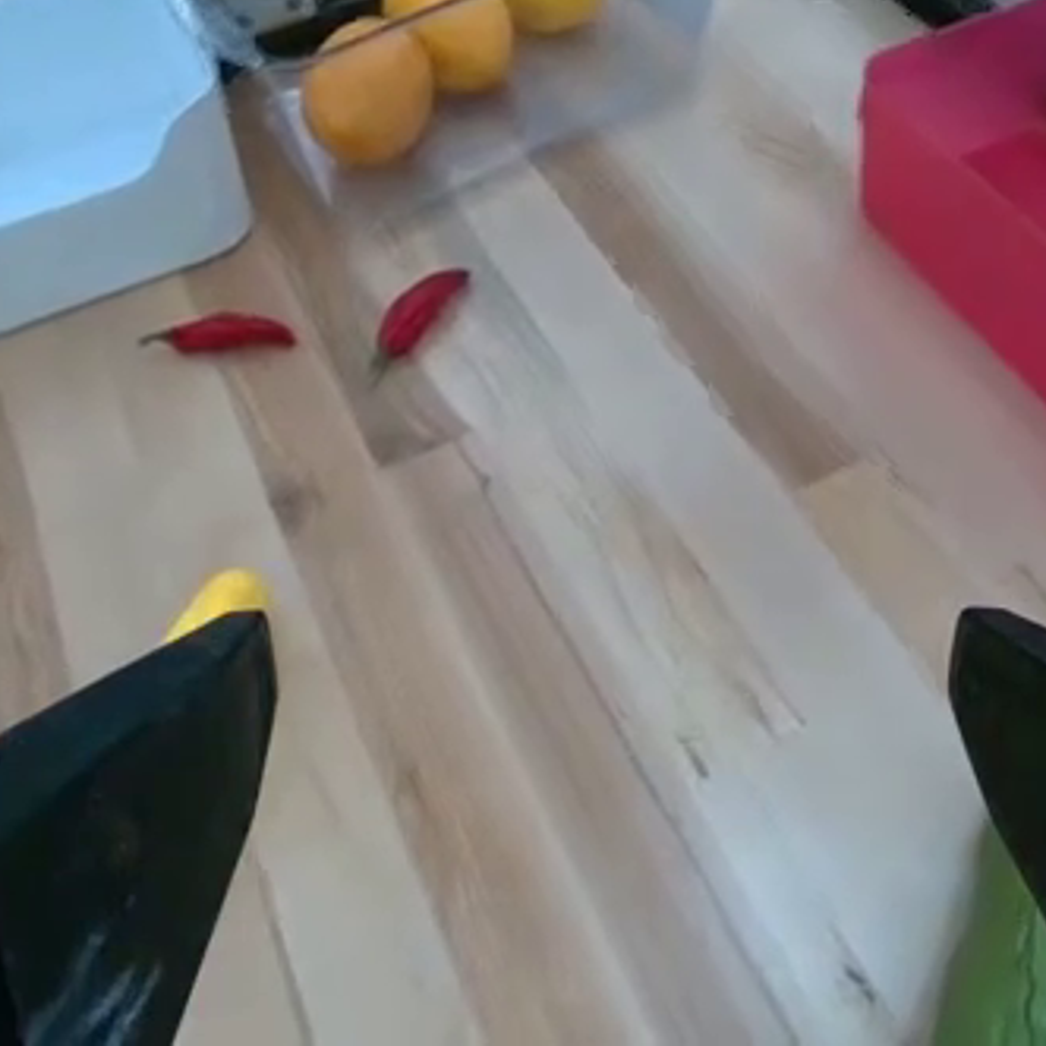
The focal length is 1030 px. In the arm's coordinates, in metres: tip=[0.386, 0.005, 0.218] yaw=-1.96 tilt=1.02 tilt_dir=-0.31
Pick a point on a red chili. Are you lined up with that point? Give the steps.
Red chili: at (414, 316)
Where the gripper would land, going straight down: (655, 1038)
Error right in the image ≈ -0.081 m
Error up in the image ≈ 0.272 m
Image right, in the arm's axes = (cos(yaw), sin(yaw)) = (cos(-1.96), sin(-1.96)) = (-0.379, -0.925)
Image up, in the arm's axes = (-sin(yaw), cos(yaw)) = (0.925, -0.379)
Move = error right × image right + error up × image up = -0.081 × (-0.379, -0.925) + 0.272 × (0.925, -0.379) = (0.282, -0.028) m
New position = tip + move = (0.386, 0.005) + (0.282, -0.028) = (0.668, -0.023) m
Length of the move = √(0.282² + (-0.028)²) = 0.283 m
Lined up (within 0.02 m)? 0.283 ≥ 0.02, so no
